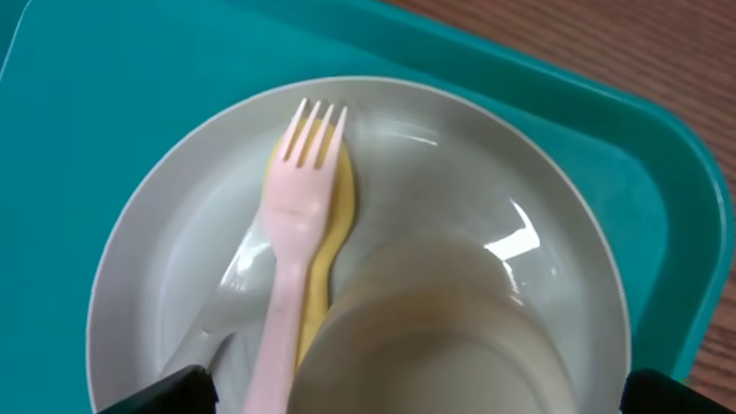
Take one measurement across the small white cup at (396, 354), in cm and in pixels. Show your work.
Real size ~ 4.9 cm
Edges: (308, 354), (558, 354)
Size in the image = 558 - 308 = 250 px
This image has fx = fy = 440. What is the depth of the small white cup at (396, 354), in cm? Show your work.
Distance from the camera = focal length * real size / size in the image = 440 * 4.9 / 250 = 8.6 cm
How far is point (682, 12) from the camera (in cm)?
16.5
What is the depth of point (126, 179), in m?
0.174
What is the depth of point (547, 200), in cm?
15.5
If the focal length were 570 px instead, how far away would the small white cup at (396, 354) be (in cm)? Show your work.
Distance from the camera = focal length * real size / size in the image = 570 * 4.9 / 250 = 11.2 cm
